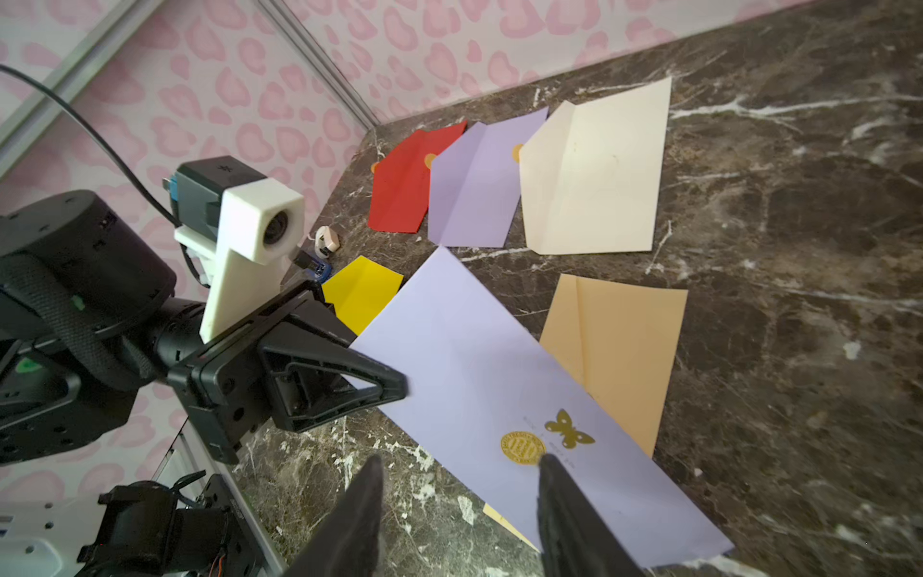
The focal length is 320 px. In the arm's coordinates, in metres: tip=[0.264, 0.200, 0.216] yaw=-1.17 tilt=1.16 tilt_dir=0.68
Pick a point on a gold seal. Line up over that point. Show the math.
Gold seal: at (524, 447)
Going straight down, the gripper lands at: (604, 513)
Gap right in the picture ≈ -0.016 m
Gap up in the picture ≈ 0.024 m
Picture right, in the arm's axes = (cos(yaw), sin(yaw)) = (cos(-1.17), sin(-1.17)) = (0.390, -0.921)
Picture up, in the arm's axes = (-sin(yaw), cos(yaw)) = (0.921, 0.390)
Move = gap right × picture right + gap up × picture up = -0.016 × (0.390, -0.921) + 0.024 × (0.921, 0.390) = (0.016, 0.024) m
Target = tip + move = (0.264, 0.200) + (0.016, 0.024) = (0.280, 0.224) m
Distance to move = √(0.016² + 0.024²) = 0.029 m
Already lined up (within 0.02 m)? 0.029 ≥ 0.02, so no
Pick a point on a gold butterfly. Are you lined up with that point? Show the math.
Gold butterfly: at (562, 427)
Going straight down, the gripper lands at: (604, 513)
Gap right in the picture ≈ 0.009 m (measured parallel to the ground, though from here the point appears left of the landing spot)
Gap up in the picture ≈ 0.030 m
Picture right, in the arm's axes = (cos(yaw), sin(yaw)) = (cos(-1.17), sin(-1.17)) = (0.390, -0.921)
Picture up, in the arm's axes = (-sin(yaw), cos(yaw)) = (0.921, 0.390)
Move = gap right × picture right + gap up × picture up = 0.009 × (0.390, -0.921) + 0.030 × (0.921, 0.390) = (0.031, 0.003) m
Target = tip + move = (0.264, 0.200) + (0.031, 0.003) = (0.295, 0.203) m
Distance to move = √(0.031² + 0.003²) = 0.031 m
Lined up (within 0.02 m)? 0.031 ≥ 0.02, so no
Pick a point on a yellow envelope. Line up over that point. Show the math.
Yellow envelope: at (610, 333)
Going straight down, the gripper lands at: (604, 513)
Gap right in the picture ≈ 0.037 m
Gap up in the picture ≈ 0.125 m
Picture right, in the arm's axes = (cos(yaw), sin(yaw)) = (cos(-1.17), sin(-1.17)) = (0.390, -0.921)
Picture up, in the arm's axes = (-sin(yaw), cos(yaw)) = (0.921, 0.390)
Move = gap right × picture right + gap up × picture up = 0.037 × (0.390, -0.921) + 0.125 × (0.921, 0.390) = (0.130, 0.015) m
Target = tip + move = (0.264, 0.200) + (0.130, 0.015) = (0.394, 0.215) m
Distance to move = √(0.130² + 0.015²) = 0.131 m
Already lined up (within 0.02 m)? 0.131 ≥ 0.02, so no
